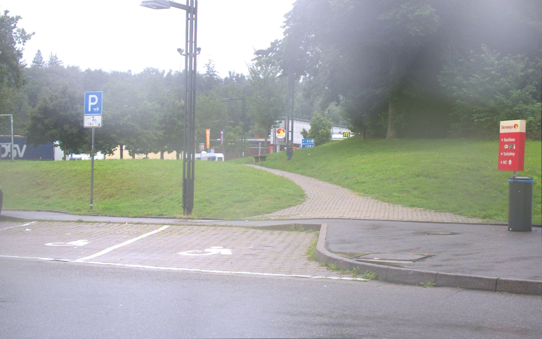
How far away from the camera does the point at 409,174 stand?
29895mm

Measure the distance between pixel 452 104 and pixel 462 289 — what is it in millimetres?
37308

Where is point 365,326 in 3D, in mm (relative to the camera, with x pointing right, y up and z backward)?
(872, -1439, -8744)

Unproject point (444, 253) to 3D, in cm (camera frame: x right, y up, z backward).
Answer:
(248, -123, -1369)

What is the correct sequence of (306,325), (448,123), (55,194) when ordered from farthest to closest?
1. (448,123)
2. (55,194)
3. (306,325)

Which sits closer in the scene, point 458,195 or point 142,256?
point 142,256

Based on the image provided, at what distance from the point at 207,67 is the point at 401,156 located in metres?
13.9

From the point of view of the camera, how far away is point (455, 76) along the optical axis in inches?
1678

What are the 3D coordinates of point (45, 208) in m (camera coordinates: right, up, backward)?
(-6.02, -1.12, -25.97)

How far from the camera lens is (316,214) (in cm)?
2227

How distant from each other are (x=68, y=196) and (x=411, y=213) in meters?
11.5

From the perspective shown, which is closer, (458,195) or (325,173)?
(458,195)

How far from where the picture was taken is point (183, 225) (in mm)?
20720

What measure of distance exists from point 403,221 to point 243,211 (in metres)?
5.02

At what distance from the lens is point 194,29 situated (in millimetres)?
23136

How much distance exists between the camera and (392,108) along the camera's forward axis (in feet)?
168

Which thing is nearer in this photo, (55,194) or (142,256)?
(142,256)

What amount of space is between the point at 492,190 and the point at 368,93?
1893 cm

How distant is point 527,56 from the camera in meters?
40.2

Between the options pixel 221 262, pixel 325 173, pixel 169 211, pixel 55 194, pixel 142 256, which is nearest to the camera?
pixel 221 262

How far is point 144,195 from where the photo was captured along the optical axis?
27240 millimetres

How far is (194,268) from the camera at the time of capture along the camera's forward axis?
13.8 meters

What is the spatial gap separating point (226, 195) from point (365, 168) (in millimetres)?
9917
